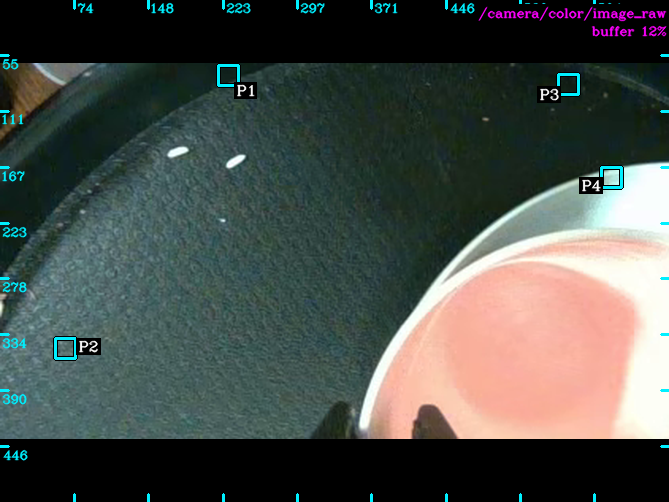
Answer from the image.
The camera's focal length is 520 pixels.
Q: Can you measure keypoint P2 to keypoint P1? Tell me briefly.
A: About 10 centimetres.
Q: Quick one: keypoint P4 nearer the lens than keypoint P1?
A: Yes.
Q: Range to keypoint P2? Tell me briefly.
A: Roughly 17 centimetres.
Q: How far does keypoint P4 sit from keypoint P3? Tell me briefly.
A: Looks like 4 centimetres.
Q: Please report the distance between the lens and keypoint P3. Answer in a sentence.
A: The camera is 17 centimetres from keypoint P3.
